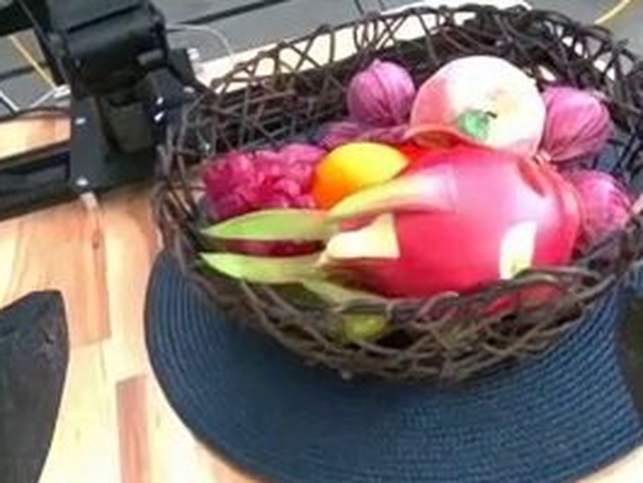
Depth-wise, of point (190, 413) and point (311, 226), the nearer is point (311, 226).
Between point (488, 263) and point (117, 464), the more distant from the lens is point (117, 464).
In the real scene, point (117, 464) and point (311, 226) are separated by 18.4 cm, point to point.
The camera's distance to point (452, 396) comes out to 44.4 cm.
Judging by eye, point (493, 110) is 44.4 cm from the camera.
In the real scene, point (452, 396) and point (236, 428) are separated by 12.2 cm, point to point.
The distance from the camera to point (236, 428) is 45.2 cm.
